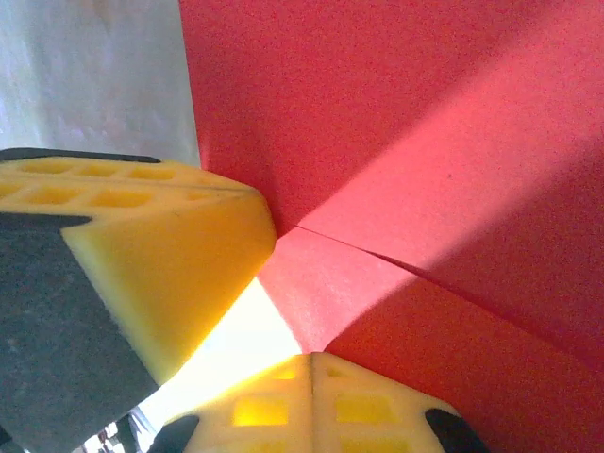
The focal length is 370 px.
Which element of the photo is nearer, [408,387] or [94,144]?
[408,387]

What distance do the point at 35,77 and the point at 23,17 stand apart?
0.094ft

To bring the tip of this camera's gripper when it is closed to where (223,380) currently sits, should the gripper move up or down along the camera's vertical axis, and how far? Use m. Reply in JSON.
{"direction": "down", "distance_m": 0.023}

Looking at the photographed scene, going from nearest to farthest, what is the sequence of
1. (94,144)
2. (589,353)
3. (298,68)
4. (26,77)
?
(589,353) → (298,68) → (94,144) → (26,77)

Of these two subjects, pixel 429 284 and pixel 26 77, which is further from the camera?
pixel 26 77

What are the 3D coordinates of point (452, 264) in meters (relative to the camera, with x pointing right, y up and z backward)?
(0.024, -0.006, -0.060)

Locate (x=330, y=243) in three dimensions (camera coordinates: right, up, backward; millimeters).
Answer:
(6, -3, -78)

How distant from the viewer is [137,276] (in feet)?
0.207

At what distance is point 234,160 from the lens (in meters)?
0.092

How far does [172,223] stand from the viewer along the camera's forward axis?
2.65 inches

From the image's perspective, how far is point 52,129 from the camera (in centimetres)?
20.2

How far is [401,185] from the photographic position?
0.204 ft

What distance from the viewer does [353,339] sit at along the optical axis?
0.268 ft

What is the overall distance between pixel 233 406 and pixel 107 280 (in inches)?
1.28

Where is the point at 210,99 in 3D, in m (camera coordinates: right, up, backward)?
(-0.023, 0.032, -0.092)

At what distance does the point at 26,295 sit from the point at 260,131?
5.3 cm

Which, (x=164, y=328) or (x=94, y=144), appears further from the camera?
(x=94, y=144)

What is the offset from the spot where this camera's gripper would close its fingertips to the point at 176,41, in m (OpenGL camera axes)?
(-0.035, 0.085, -0.002)

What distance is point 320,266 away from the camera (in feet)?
0.270

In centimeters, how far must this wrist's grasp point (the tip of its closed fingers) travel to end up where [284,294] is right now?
2.0

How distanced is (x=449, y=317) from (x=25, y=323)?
0.236ft

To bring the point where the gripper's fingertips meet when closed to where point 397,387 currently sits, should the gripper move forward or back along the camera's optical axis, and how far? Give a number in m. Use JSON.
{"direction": "back", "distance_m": 0.021}

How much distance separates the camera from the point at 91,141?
0.163 meters

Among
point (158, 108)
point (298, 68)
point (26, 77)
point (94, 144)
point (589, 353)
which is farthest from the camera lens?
point (26, 77)

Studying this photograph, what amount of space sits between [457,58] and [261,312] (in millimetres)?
80

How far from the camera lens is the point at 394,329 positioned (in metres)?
0.072
